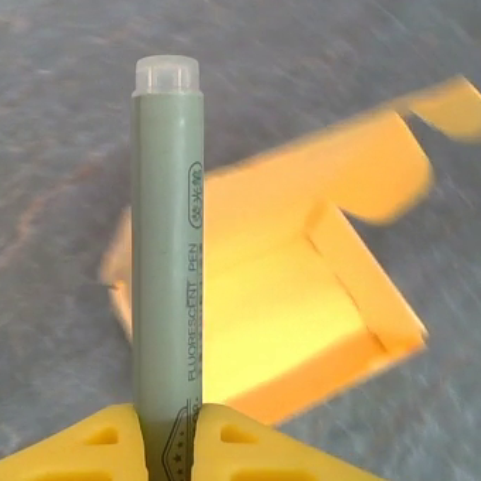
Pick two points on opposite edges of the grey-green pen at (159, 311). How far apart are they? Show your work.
Physical size: about 1.2 cm
Edge pixels: (132, 311), (201, 312)
Size in pixels = sqrt((201 - 132)^2 + (312 - 311)^2) = 69 px
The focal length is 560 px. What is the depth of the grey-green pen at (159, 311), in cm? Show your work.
Depth = focal length * physical size / size in pixels = 560 * 1.2 / 69 = 9.7 cm
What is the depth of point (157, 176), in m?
0.091
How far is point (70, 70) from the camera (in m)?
0.457
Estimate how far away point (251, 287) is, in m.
0.369
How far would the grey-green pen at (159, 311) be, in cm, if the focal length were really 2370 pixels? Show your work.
Depth = focal length * physical size / size in pixels = 2370 * 1.2 / 69 = 41.2 cm
